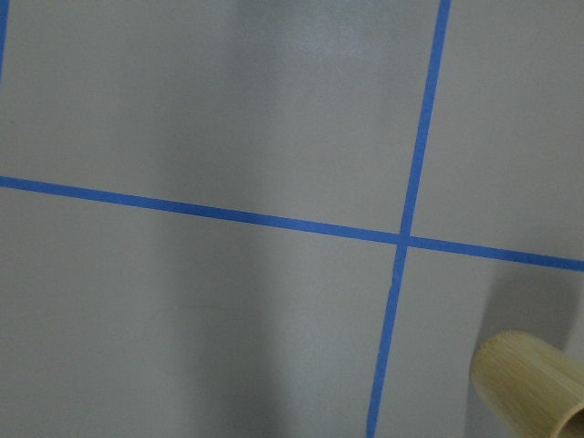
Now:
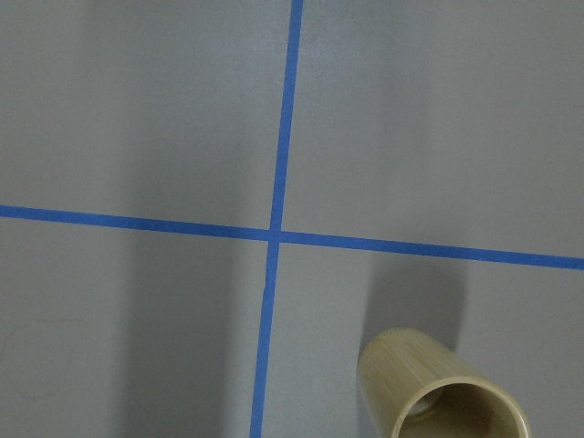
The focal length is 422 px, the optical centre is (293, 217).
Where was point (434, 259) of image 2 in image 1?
[551, 270]
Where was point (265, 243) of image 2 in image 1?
[395, 246]
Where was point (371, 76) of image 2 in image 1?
[508, 91]
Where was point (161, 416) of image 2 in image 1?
[288, 397]
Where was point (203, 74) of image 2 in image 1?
[346, 81]
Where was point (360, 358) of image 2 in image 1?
[475, 356]
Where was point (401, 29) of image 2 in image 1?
[541, 47]
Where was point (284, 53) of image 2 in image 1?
[425, 64]
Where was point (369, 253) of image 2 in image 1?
[491, 261]
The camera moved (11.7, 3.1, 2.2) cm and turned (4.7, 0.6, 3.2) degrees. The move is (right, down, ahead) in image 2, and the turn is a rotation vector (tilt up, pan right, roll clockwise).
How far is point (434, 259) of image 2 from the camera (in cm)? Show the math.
Match in image 1: (551, 270)
Lens distortion: small
With the camera's turn undone = (551, 270) rotated by (-4.7, -0.6, -3.2) degrees = (552, 291)
Parallax in x = 552 - 434 = 118 px
Pixels from centre = 552 - 293 = 259 px
Depth = (focal length * move right - pixels from centre * move ahead) / parallax = (422 * 11.7 - 259 * 2.2) / 118 = (4937.4 - 569.8) / 118 = 4367.6 / 118 = 37.0 cm
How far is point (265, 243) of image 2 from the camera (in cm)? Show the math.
Match in image 1: (395, 246)
Lens distortion: small
With the camera's turn undone = (395, 246) rotated by (-4.7, -0.6, -3.2) degrees = (394, 275)
Parallax in x = 394 - 265 = 129 px
Pixels from centre = 394 - 293 = 101 px
Depth = (focal length * move right - pixels from centre * move ahead) / parallax = (422 * 11.7 - 101 * 2.2) / 129 = (4937.4 - 222.2) / 129 = 4715.2 / 129 = 36.6 cm
